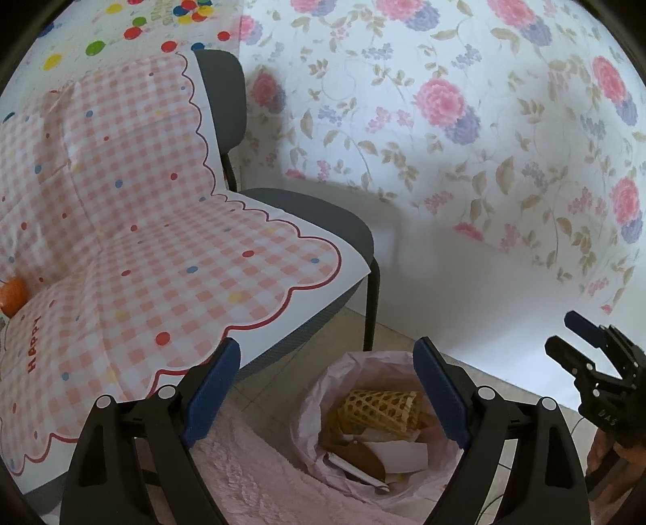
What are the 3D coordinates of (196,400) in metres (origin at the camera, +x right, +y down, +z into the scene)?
(-0.041, 0.041, 0.065)

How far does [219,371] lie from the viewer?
0.281ft

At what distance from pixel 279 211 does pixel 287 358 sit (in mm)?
486

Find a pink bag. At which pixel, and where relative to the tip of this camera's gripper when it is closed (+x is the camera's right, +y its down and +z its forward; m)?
(323, 404), offset (-0.001, 0.173, 0.232)

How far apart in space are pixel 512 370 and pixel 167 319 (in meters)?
0.895

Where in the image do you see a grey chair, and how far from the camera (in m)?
[323,218], 0.366 m

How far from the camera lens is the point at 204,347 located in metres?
0.191

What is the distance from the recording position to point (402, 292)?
70.7cm

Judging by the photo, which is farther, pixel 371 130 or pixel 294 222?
pixel 371 130

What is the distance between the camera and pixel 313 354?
2.411 feet

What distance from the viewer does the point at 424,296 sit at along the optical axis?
667mm

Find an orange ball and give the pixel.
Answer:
(14, 294)

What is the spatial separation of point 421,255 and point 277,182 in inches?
19.34

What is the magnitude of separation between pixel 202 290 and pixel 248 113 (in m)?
0.684

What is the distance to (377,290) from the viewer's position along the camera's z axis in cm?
39.0

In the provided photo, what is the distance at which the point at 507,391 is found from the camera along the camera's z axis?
599mm

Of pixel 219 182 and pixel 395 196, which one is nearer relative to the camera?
pixel 219 182

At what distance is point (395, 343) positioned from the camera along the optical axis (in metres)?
0.771

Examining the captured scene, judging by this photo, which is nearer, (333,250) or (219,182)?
(333,250)

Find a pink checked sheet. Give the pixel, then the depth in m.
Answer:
[141, 242], 0.322 m

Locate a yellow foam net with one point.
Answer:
(382, 408)

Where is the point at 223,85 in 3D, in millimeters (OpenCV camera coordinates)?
(-210, -396, 377)
